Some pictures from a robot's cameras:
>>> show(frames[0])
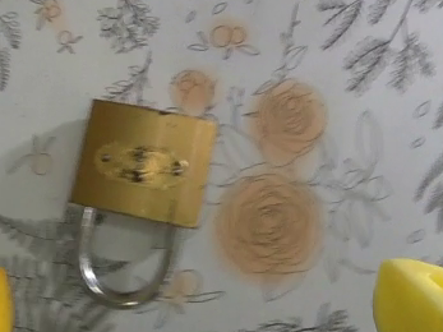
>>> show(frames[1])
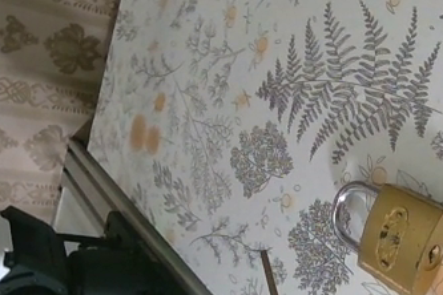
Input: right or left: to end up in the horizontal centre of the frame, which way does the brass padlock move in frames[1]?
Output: left
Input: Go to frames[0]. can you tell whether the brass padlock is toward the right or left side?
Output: left
